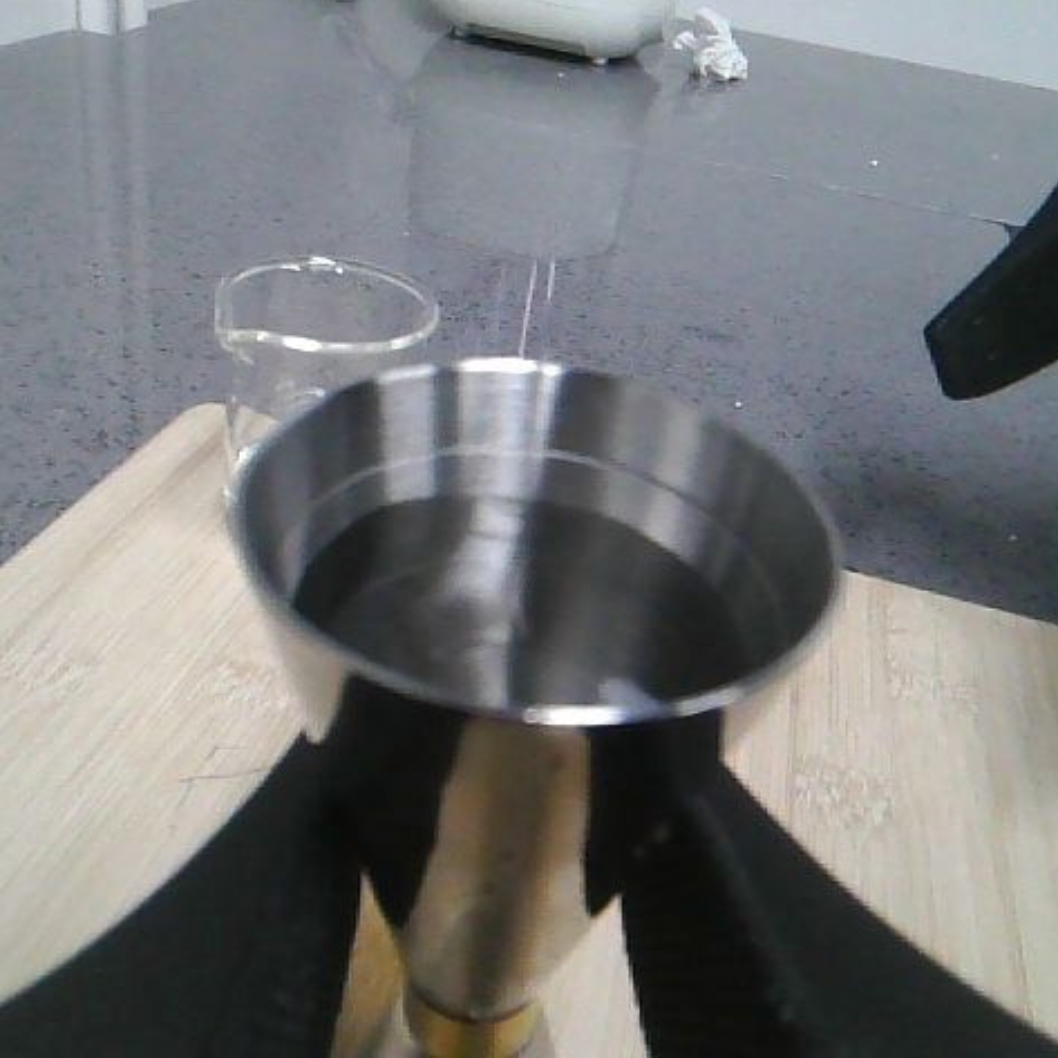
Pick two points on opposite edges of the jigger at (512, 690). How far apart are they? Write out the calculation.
True span ≈ 4.3 cm
Edge pixels: (327, 757), (837, 574)
Span in the image = √((837 - 327)² + (757 - 574)²) = 542 px
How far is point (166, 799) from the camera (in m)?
0.194
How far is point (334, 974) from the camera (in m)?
0.104
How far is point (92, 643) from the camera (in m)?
0.222
